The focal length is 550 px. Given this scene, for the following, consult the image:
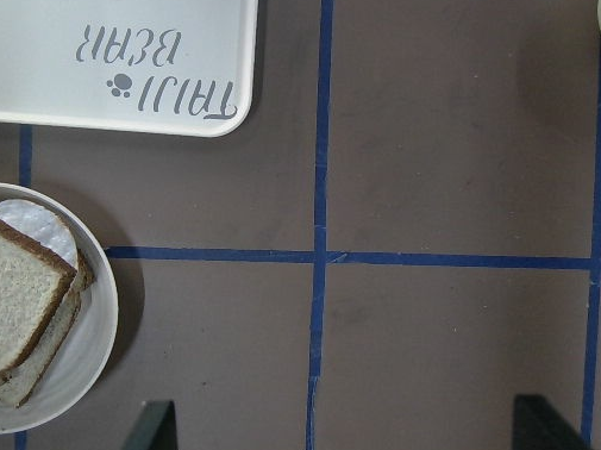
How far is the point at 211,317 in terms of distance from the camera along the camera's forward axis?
0.468 meters

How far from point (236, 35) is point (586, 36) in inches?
11.58

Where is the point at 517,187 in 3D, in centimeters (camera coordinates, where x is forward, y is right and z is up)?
(46.9, 18.4, 3.2)

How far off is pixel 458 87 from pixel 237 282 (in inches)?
9.75

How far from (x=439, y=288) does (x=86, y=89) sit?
337mm

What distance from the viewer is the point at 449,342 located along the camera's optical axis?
47.5 centimetres

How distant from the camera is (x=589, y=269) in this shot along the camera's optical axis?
47.5cm

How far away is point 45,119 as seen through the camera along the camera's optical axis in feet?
1.463

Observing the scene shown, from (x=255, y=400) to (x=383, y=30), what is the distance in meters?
0.329

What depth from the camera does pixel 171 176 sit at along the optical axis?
459 mm

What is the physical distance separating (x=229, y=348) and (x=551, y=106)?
340 millimetres

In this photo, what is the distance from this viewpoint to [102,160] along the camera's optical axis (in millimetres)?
456

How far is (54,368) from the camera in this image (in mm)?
469

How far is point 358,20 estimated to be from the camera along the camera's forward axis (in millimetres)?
455

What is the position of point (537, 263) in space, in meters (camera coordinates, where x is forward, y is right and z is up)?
(0.474, 0.202, -0.033)

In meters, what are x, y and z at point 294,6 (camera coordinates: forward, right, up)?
(0.453, -0.005, 0.181)

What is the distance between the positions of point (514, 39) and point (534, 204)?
0.457 ft

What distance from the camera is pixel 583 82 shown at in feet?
1.525
